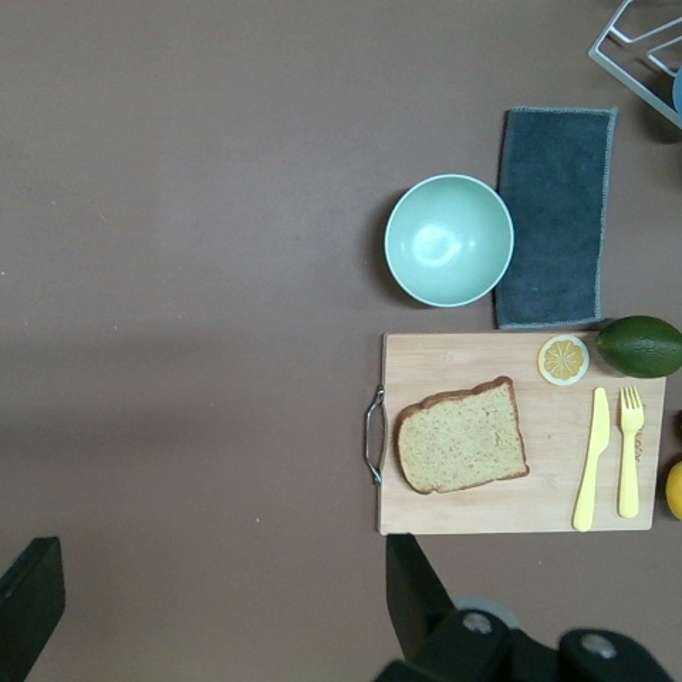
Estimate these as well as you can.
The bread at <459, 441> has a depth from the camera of 62 cm.
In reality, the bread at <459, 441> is 14 cm wide.
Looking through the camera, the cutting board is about 61 cm away.
